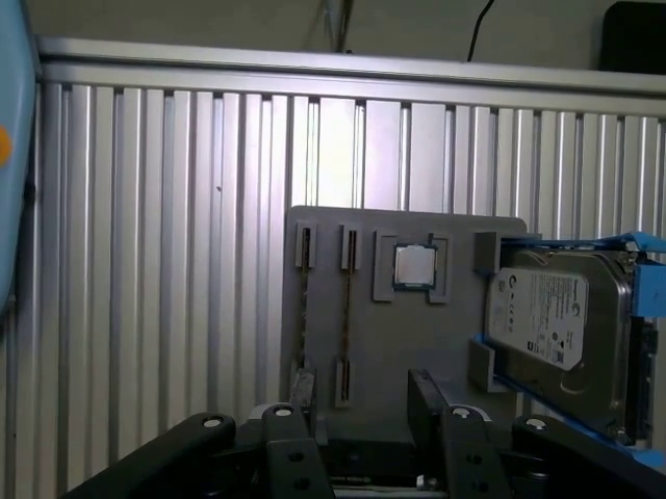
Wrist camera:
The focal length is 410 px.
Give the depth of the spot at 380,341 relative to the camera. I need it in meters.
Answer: Roughly 0.345 m.
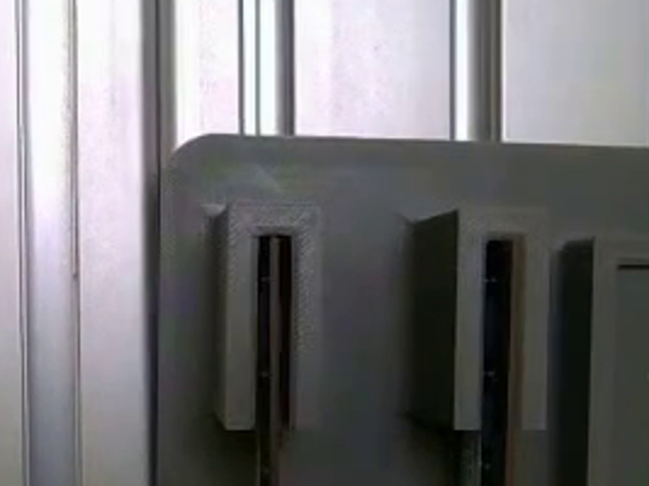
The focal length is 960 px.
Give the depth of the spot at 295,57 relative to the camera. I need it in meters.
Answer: Roughly 0.179 m.
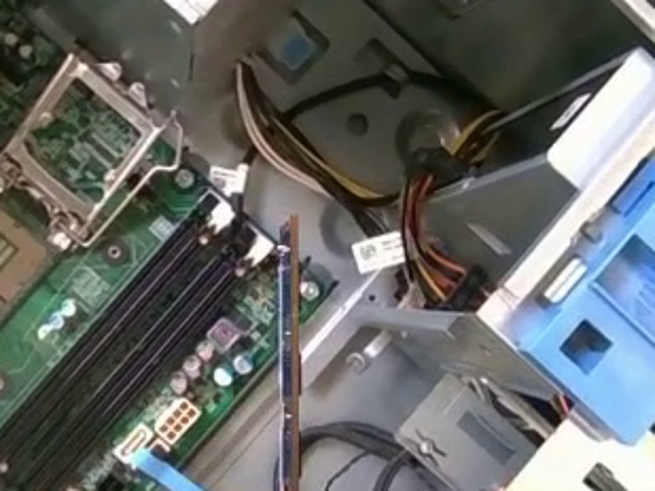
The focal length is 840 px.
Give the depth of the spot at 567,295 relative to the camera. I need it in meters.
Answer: Roughly 0.227 m.
